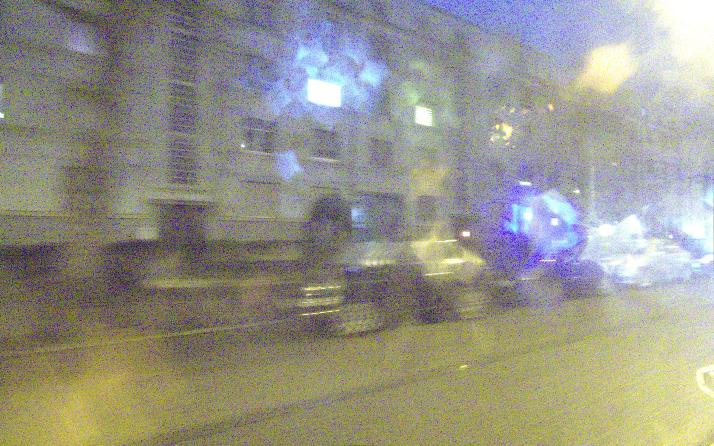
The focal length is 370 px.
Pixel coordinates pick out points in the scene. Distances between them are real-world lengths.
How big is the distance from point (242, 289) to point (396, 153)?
1514 cm

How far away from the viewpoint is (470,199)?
25928 millimetres

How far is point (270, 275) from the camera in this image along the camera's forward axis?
35.3 feet

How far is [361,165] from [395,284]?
1583 cm

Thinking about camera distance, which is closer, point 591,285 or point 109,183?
point 109,183

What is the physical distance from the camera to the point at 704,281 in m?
11.0

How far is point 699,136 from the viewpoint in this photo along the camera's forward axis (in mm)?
20813

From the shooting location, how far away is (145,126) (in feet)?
51.1

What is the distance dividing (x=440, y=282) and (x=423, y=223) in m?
17.3

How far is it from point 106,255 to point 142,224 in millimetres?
7372

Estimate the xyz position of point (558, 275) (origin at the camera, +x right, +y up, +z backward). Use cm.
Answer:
(444, -107, -817)

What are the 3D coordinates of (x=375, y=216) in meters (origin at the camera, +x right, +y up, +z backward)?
(1.05, 0.61, -25.12)

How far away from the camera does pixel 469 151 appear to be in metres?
26.0

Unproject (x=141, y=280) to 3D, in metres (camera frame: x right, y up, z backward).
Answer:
(-5.38, -1.29, -9.02)

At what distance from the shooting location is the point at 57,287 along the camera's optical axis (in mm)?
7494

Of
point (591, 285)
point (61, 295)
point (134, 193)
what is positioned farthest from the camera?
point (134, 193)

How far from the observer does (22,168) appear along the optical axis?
13438 mm

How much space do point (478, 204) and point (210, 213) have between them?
17.9 metres

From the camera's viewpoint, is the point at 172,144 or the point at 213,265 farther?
the point at 172,144

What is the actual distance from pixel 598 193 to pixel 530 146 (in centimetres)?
1106

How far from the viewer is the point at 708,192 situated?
30.8 meters

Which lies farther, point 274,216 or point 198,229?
point 274,216

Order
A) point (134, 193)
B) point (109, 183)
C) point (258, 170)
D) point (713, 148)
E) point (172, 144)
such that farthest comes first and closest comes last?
1. point (713, 148)
2. point (258, 170)
3. point (172, 144)
4. point (134, 193)
5. point (109, 183)
